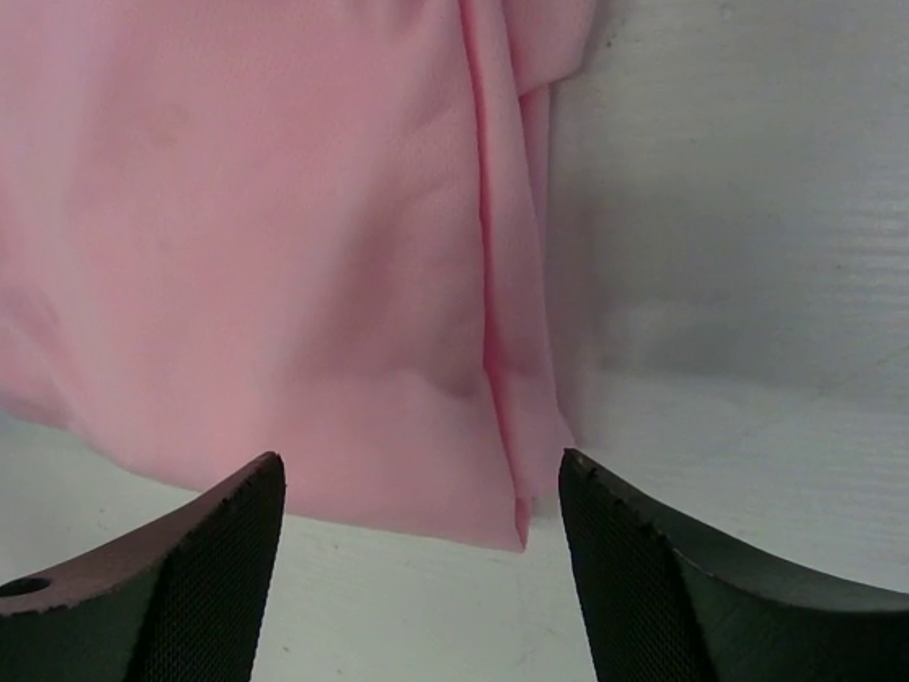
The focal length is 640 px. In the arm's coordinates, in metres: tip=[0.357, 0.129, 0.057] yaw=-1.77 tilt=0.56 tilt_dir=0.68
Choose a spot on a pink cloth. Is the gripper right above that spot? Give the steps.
Pink cloth: at (223, 215)
Where the gripper would land: (456, 409)
Offset right in the picture ≈ -0.066 m
Offset up in the picture ≈ 0.044 m
Picture right, in the arm's axes = (cos(yaw), sin(yaw)) = (cos(-1.77), sin(-1.77)) = (-0.198, -0.980)
Picture up, in the arm's axes = (-sin(yaw), cos(yaw)) = (0.980, -0.198)
Move = offset right * picture right + offset up * picture up = -0.066 * (-0.198, -0.980) + 0.044 * (0.980, -0.198) = (0.056, 0.056) m
New position = tip + move = (0.357, 0.129) + (0.056, 0.056) = (0.413, 0.185) m
Distance to move = sqrt(0.056^2 + 0.056^2) = 0.079 m
Lined up (within 0.02 m)? 0.079 >= 0.02, so no
